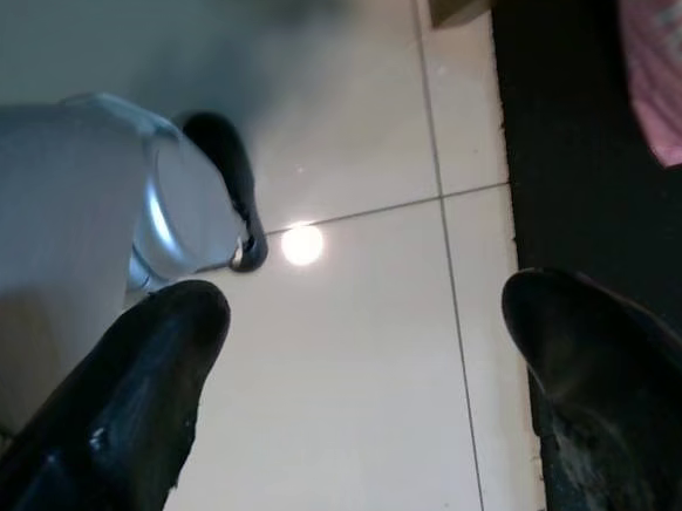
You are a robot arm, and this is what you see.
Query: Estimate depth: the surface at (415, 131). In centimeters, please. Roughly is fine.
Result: Somewhere near 56 centimeters.
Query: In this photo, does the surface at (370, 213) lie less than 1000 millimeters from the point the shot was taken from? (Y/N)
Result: Y
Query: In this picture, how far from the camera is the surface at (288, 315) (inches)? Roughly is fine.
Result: 24 inches or so.
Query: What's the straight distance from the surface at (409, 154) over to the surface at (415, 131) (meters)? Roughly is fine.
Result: Just about 0.03 meters.
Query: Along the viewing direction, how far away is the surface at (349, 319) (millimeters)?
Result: I'd say 627 millimeters.
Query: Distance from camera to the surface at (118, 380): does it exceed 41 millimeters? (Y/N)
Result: Y
